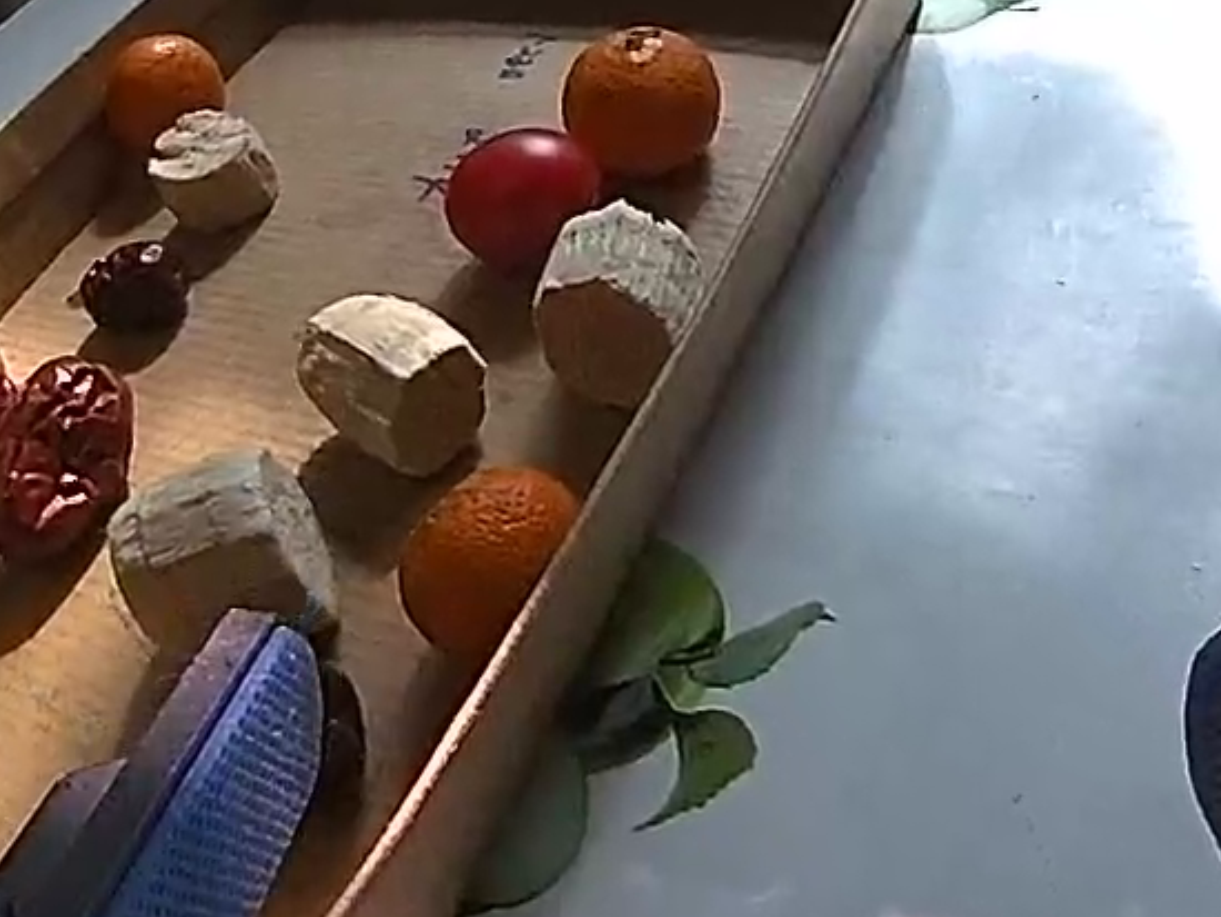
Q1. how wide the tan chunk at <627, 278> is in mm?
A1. 26

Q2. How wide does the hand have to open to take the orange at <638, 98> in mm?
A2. 34

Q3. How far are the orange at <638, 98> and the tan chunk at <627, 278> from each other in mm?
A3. 62

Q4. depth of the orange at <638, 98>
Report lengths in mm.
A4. 286

